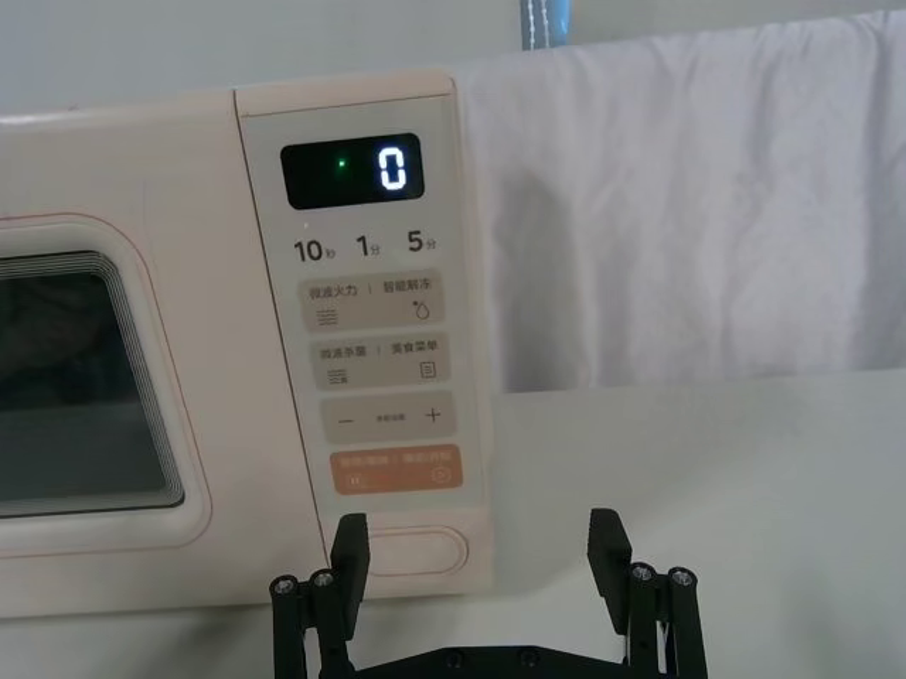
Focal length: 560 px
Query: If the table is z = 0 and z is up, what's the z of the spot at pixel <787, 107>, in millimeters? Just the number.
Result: 227
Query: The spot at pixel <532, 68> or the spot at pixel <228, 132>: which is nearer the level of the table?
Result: spot at pixel <228, 132>
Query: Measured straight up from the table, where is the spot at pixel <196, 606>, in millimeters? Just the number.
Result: 0
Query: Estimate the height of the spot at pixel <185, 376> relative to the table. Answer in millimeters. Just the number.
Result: 140
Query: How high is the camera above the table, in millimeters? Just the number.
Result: 230
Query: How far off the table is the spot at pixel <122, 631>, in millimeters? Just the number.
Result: 0
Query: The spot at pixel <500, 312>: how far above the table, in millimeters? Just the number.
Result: 46
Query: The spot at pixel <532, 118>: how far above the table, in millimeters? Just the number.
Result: 235
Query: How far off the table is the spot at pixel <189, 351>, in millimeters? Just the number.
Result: 151
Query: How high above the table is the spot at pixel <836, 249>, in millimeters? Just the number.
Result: 94
